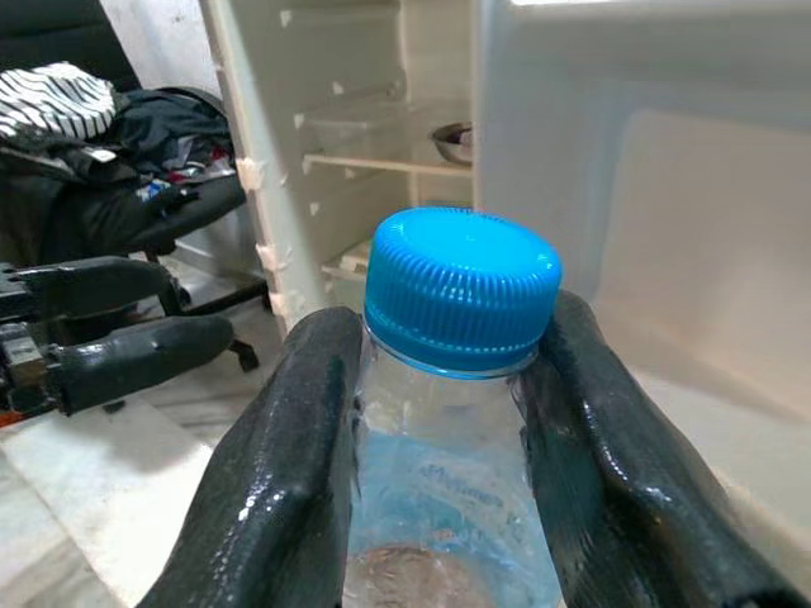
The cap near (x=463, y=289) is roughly 2.8 cm across.
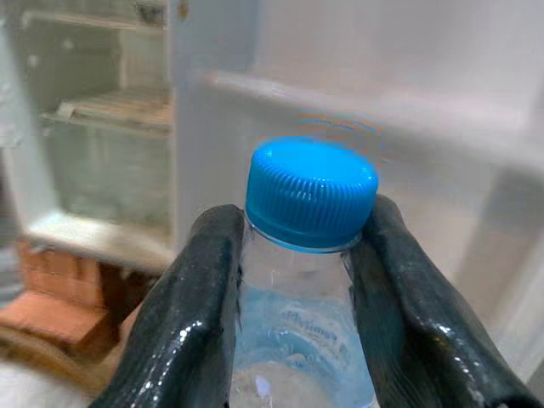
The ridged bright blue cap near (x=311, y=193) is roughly 2.8 cm across.
